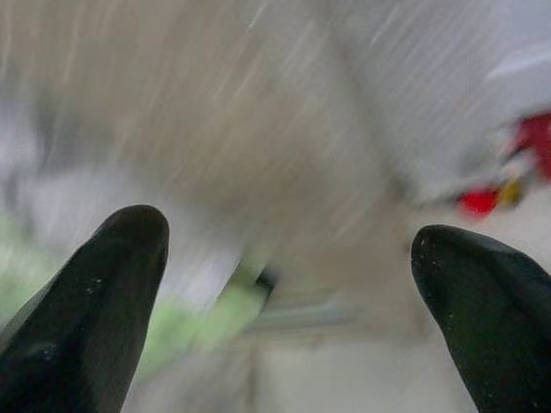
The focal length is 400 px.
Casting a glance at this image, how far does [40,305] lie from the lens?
0.061m

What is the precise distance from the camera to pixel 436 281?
9.3 centimetres

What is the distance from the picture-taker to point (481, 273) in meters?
0.075

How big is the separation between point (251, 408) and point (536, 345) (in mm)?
835

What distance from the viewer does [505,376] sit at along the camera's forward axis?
0.227 ft

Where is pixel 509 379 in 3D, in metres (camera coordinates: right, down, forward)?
(0.040, 0.030, 0.068)

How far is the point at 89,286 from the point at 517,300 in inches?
2.77

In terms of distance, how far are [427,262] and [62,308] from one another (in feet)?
0.259

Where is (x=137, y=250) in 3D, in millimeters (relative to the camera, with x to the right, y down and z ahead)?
(-28, 9, 78)

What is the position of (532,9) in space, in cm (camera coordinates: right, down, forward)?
(25.9, -19.9, 40.2)

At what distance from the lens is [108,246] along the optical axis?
0.244 ft

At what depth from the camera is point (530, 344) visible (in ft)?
0.206

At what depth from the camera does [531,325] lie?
0.062m

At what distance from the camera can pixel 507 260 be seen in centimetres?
7.3

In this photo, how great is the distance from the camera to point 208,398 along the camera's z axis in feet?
2.727

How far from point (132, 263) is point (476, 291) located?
2.62 inches
